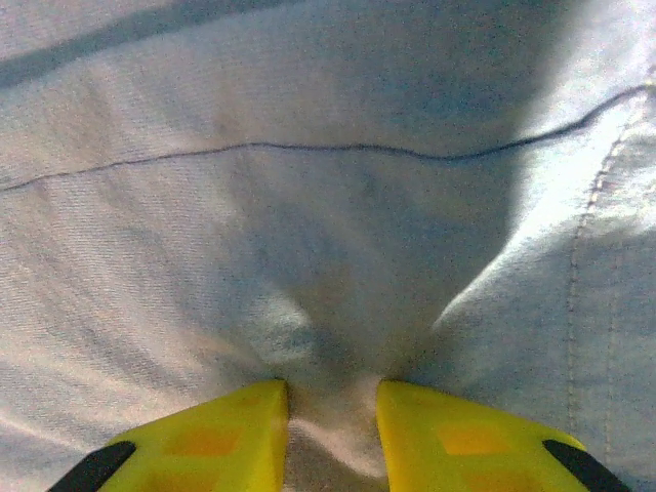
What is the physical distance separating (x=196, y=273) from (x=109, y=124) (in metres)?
0.033

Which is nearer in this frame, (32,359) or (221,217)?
(221,217)

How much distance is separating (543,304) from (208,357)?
0.240 feet

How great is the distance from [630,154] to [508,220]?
21mm

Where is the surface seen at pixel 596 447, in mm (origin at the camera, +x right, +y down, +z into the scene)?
(59, 44, 88)

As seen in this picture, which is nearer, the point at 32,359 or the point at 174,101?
the point at 174,101

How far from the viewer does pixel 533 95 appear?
2.49 inches

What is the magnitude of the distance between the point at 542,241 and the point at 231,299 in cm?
6.3

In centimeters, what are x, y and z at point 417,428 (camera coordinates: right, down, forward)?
(1.5, 3.0, 6.7)

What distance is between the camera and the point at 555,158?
6.7cm

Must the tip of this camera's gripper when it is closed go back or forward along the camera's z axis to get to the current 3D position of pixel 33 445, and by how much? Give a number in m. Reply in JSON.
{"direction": "forward", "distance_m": 0.024}

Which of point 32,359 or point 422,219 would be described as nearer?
point 422,219

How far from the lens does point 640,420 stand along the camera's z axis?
84mm

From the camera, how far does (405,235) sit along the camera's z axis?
0.248ft

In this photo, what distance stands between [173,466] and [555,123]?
0.261 ft

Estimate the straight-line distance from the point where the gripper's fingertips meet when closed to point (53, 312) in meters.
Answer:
0.070

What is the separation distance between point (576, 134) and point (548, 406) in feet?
0.188

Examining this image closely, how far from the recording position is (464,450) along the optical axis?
0.062 metres

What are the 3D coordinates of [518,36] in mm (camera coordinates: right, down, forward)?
(29, -33, 61)

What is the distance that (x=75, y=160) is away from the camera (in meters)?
0.079

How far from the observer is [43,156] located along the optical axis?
0.079 m

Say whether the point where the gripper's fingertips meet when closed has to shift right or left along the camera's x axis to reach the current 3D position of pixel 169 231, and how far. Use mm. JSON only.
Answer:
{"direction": "left", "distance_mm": 34}

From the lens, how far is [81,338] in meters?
0.097

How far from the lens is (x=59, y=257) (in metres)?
0.089

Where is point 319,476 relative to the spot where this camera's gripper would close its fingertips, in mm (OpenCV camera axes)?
(-4, 25, 12)
